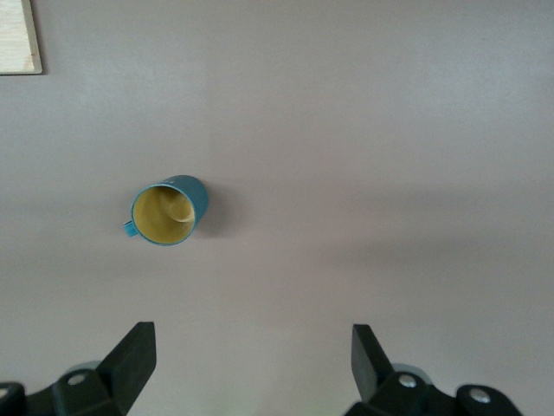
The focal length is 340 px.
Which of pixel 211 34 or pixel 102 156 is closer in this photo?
pixel 211 34

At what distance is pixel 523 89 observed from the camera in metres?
0.473

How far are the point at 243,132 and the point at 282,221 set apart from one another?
0.146m

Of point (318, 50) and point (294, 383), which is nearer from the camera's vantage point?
point (318, 50)

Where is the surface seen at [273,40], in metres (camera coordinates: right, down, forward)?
(-0.007, -0.231, 0.456)

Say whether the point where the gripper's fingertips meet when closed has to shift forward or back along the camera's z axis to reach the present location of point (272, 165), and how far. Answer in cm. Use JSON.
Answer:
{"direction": "forward", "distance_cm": 33.5}

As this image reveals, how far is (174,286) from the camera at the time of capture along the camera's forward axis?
0.547m

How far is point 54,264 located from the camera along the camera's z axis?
53.7cm

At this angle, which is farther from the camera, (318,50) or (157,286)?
(157,286)

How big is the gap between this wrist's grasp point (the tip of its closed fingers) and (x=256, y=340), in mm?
442

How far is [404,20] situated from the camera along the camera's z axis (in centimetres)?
45.0

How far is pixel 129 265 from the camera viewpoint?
53.8 centimetres

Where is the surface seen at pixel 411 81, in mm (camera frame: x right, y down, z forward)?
(187, -180, 470)

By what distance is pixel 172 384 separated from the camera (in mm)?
595

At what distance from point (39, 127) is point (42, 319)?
0.318 metres

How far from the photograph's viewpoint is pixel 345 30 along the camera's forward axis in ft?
1.487

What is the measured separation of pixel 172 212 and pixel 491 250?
508mm

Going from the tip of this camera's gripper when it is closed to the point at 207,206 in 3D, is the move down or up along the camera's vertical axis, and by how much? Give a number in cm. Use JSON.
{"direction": "up", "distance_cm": 6.4}

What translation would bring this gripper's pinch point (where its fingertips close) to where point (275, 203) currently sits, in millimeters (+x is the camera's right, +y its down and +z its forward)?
(5, -69, 349)

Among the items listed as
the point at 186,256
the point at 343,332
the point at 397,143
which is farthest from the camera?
the point at 343,332

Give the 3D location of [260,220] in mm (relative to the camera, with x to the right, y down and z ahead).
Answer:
(-28, 17, 520)

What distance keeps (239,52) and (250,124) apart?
9.8cm

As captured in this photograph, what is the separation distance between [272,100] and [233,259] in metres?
0.251

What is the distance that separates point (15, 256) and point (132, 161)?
0.255 meters

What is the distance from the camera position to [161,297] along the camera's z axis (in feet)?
1.813

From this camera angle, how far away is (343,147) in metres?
0.492

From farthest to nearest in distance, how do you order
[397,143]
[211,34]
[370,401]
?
[397,143] → [211,34] → [370,401]
